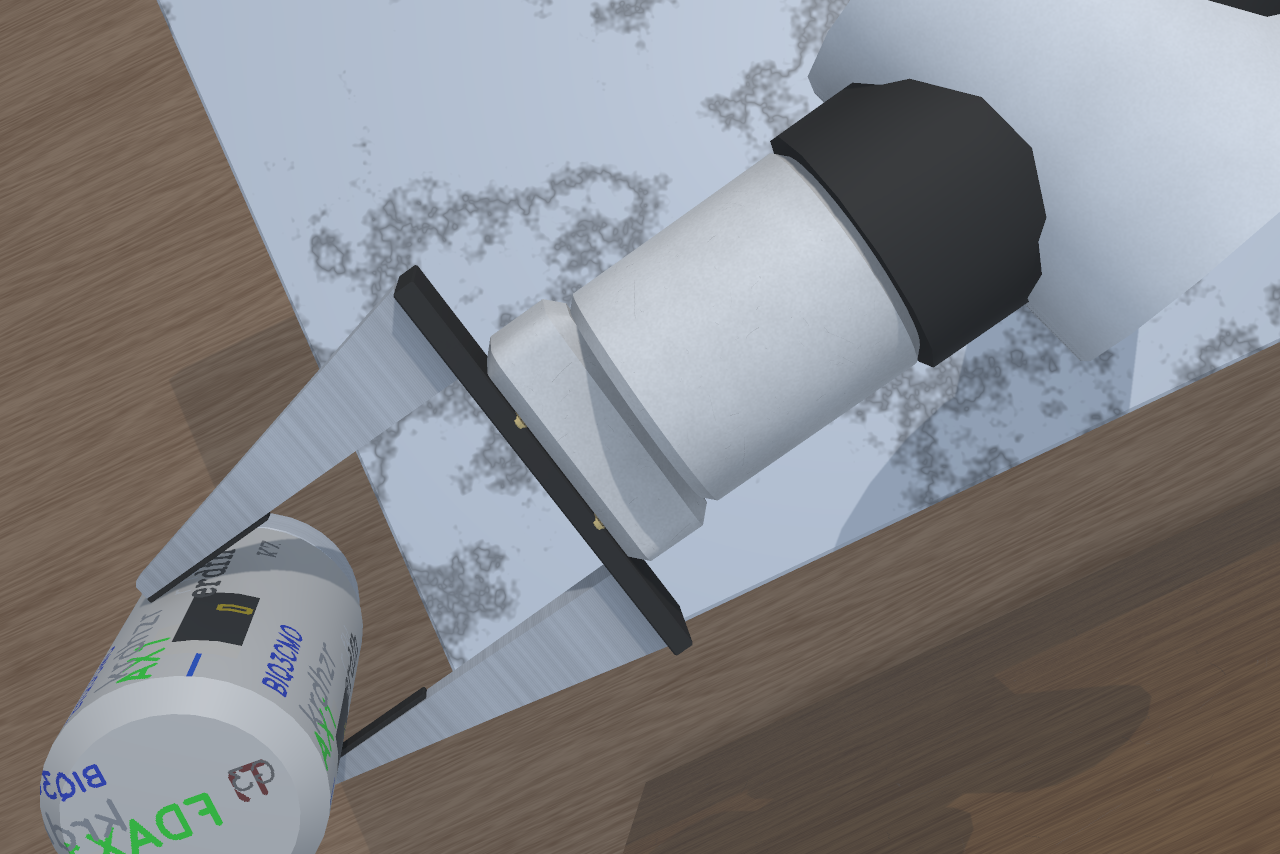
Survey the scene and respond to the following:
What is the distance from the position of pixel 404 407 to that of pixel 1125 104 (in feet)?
0.595

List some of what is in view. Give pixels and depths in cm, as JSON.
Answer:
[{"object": "jar", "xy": [216, 709], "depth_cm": 27.5}]

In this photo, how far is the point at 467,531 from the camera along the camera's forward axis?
0.694 m

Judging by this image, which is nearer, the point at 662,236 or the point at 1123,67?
the point at 1123,67

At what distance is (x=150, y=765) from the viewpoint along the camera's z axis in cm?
27.6

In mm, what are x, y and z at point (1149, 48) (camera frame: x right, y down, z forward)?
(109, -81, 268)

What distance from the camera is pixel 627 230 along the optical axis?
0.704m

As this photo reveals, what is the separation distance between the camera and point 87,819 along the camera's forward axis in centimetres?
27.8

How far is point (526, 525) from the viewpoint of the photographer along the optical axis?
692 millimetres

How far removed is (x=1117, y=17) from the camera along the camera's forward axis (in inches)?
10.61

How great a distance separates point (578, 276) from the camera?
0.703 metres

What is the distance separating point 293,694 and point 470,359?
0.089 meters

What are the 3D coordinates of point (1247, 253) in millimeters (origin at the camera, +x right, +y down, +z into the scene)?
(330, -94, 680)

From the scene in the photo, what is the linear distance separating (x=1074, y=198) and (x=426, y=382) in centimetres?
15.9

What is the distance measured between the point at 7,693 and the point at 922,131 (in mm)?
1315

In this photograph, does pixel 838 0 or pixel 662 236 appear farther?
pixel 838 0

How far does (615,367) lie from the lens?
0.963 ft

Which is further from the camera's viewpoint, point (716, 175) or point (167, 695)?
point (716, 175)
